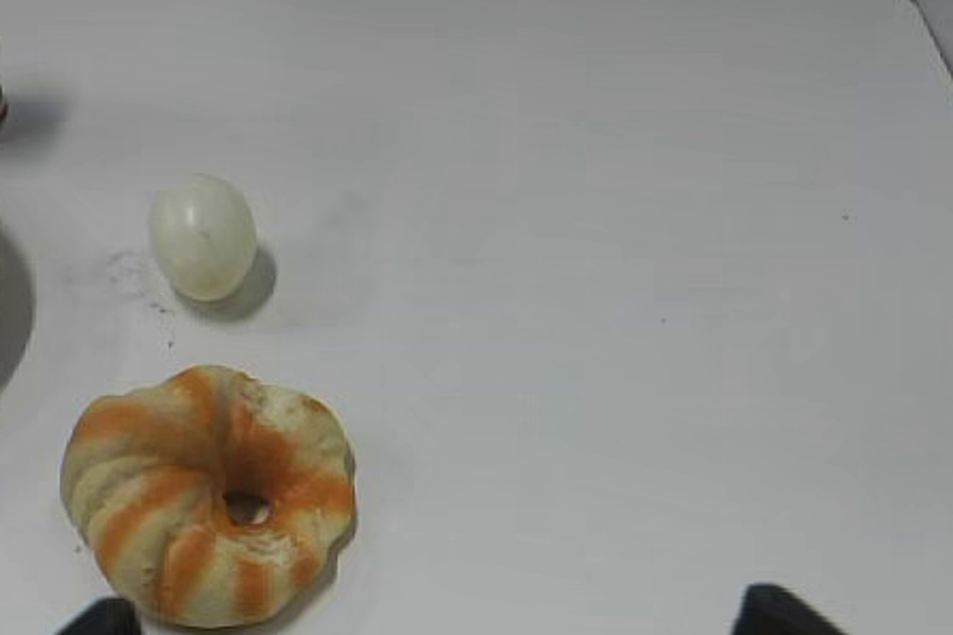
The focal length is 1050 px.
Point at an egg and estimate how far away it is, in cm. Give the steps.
Position in the image: (204, 240)
Edges: (179, 186), (231, 292)
Size in pixels = sqrt((231 - 179)^2 + (292 - 186)^2) = 118 px
Real size ≈ 5.0 cm
Distance from the camera = focal length * real size / size in pixels = 1050 * 5.0 / 118 = 44.5 cm
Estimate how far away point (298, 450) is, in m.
0.406
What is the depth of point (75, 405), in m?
0.455
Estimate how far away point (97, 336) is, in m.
0.480
